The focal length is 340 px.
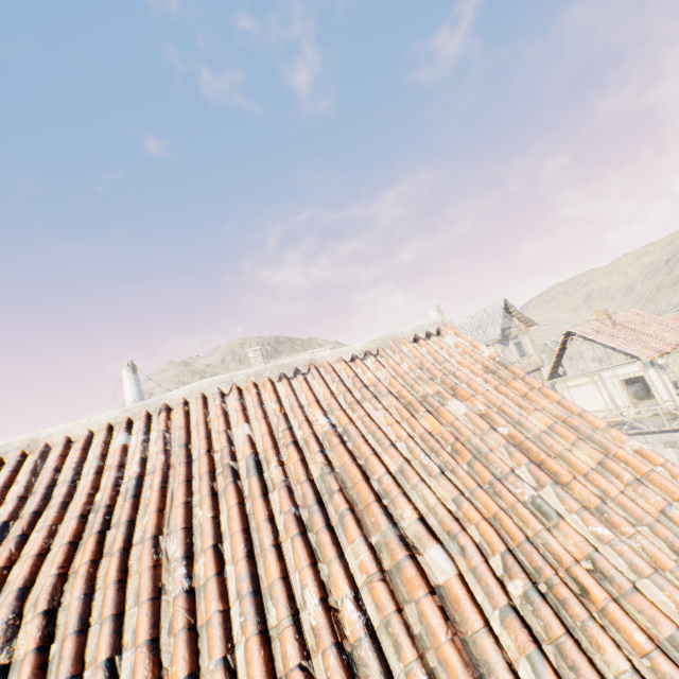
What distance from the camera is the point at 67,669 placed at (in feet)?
5.96

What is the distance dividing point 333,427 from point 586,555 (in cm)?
202

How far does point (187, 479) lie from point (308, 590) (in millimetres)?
1404

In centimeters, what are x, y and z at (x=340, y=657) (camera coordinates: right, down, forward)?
(0, 167, 178)

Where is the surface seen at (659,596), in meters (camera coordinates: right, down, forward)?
(1.82, 1.46, 1.93)

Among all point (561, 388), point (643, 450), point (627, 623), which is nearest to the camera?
point (627, 623)

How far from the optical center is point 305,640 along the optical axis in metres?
1.88

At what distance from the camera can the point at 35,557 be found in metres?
2.37

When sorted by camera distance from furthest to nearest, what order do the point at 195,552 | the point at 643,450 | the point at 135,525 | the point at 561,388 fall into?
the point at 561,388 → the point at 643,450 → the point at 135,525 → the point at 195,552

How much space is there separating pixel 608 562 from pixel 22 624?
11.7ft

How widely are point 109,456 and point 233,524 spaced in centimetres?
160

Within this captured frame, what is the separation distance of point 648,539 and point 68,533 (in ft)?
13.1

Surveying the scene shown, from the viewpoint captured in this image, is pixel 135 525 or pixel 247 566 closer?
pixel 247 566

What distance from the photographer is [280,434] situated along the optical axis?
128 inches

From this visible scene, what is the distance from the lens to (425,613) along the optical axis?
1.92m

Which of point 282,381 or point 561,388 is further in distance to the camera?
point 561,388

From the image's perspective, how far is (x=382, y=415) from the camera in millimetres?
3332

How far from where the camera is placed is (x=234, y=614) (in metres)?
2.03

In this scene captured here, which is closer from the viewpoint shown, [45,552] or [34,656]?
[34,656]

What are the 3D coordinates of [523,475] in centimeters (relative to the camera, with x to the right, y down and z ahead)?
(145, 107, 267)

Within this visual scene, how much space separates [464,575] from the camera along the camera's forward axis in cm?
212

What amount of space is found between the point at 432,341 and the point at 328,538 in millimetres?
2864

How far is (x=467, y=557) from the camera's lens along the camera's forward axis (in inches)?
85.5
